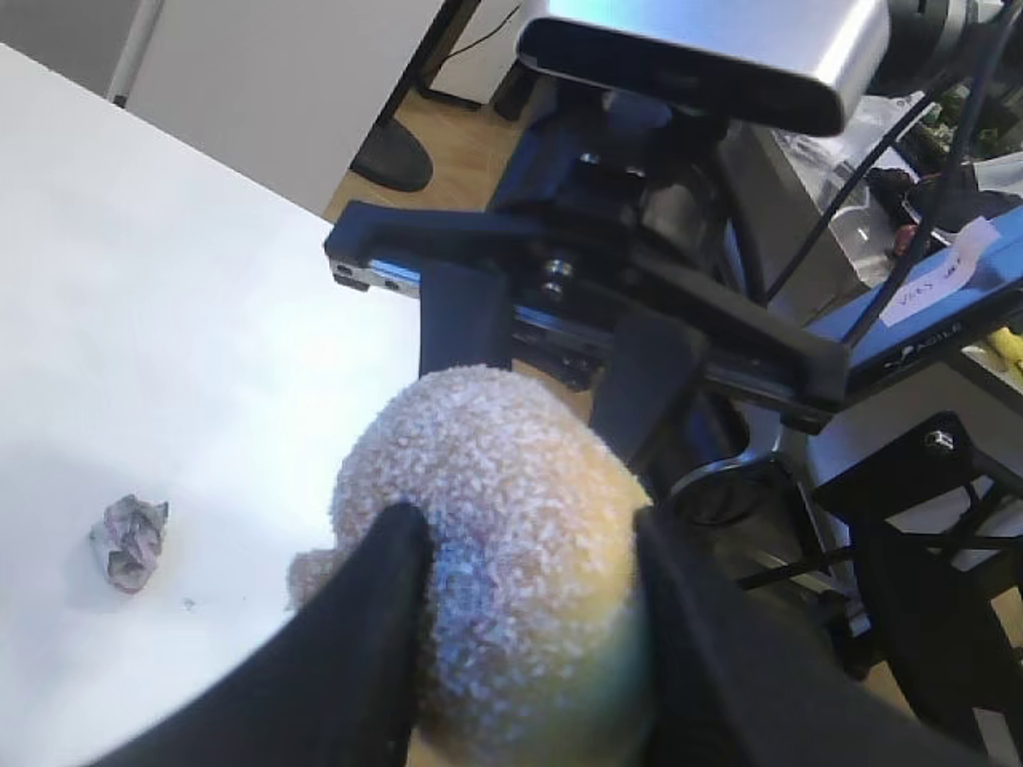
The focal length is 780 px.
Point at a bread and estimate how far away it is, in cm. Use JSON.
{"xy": [534, 659], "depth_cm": 8.6}
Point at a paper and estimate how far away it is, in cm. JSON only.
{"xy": [979, 235], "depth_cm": 39.1}
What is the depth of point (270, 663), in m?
0.08
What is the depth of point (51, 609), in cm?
35.6
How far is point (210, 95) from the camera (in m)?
1.43
